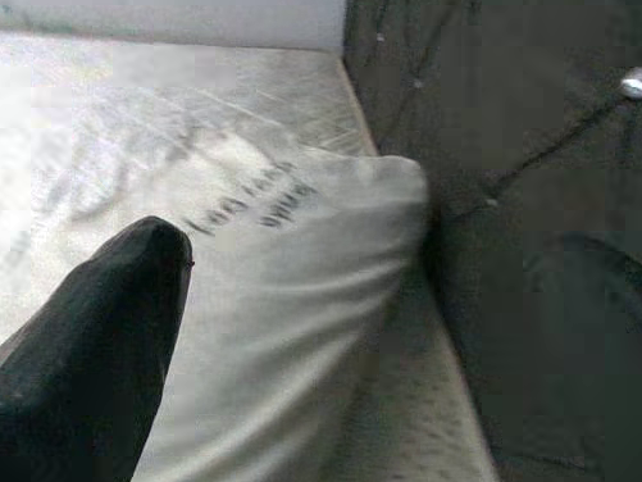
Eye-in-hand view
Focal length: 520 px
distance from camera to point (322, 255)? Give it in cm. Digits only.
Answer:
44.1
From the camera's point of view, is point (640, 365) more than 4.1 cm away?
Answer:
Yes.
Say whether point (437, 441) sits closer to the lens than point (92, 95) does.
Answer:
Yes.
How far is point (574, 251) from where the picture was taken? Give it in cm. Digits only.
Answer:
9.1
